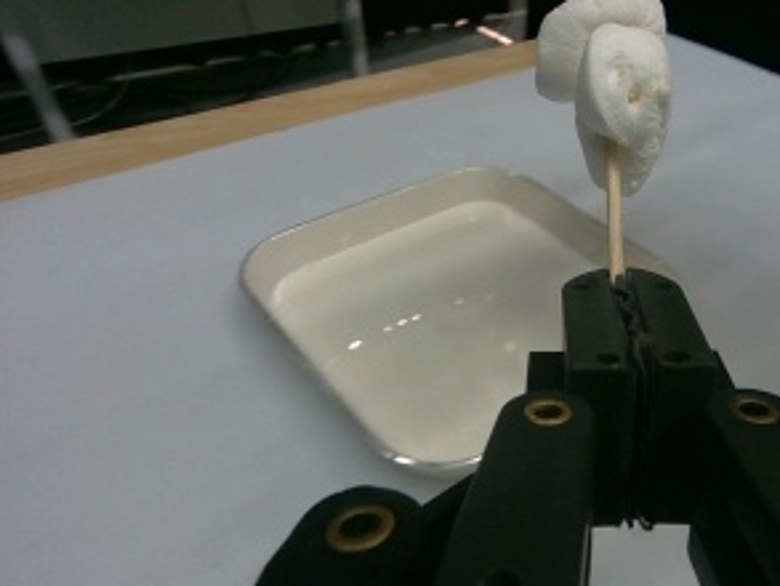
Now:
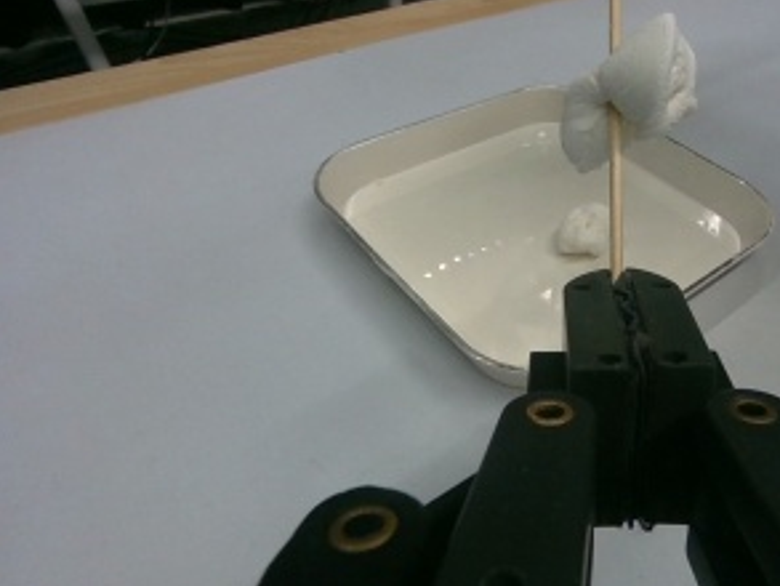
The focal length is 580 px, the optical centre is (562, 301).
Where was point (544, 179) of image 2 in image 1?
[473, 260]
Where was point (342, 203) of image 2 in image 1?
[268, 291]
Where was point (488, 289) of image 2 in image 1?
[409, 375]
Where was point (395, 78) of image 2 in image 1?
[334, 157]
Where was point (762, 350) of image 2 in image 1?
hidden
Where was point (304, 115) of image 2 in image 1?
[240, 197]
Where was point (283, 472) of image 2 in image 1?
[184, 579]
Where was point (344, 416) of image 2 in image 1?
[253, 515]
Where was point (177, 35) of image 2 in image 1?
[138, 91]
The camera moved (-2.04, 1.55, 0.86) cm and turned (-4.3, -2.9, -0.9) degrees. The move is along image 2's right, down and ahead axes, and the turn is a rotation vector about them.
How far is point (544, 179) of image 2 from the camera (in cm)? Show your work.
Match in image 1: (473, 260)
Lens distortion: small
Corrected for the turn = (473, 260) rotated by (4.3, 2.9, 0.9) degrees = (503, 215)
Parallax in x = 503 - 544 = -41 px
Pixels from centre = 503 - 562 = -59 px
Depth = (focal length * move right - pixels from centre * move ahead) / parallax = (580 * (-2.04) - (-59) * 0.86) / (-41) = (-1183.2 - (-50.74)) / (-41) = -1132.46 / (-41) = 27.6 cm
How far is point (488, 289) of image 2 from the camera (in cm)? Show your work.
Match in image 1: (409, 375)
Lens distortion: small
Corrected for the turn = (409, 375) rotated by (4.3, 2.9, 0.9) degrees = (440, 328)
Parallax in x = 440 - 488 = -48 px
Pixels from centre = 440 - 562 = -122 px
Depth = (focal length * move right - pixels from centre * move ahead) / parallax = (580 * (-2.04) - (-122) * 0.86) / (-48) = (-1183.2 - (-104.92)) / (-48) = -1078.28 / (-48) = 22.5 cm
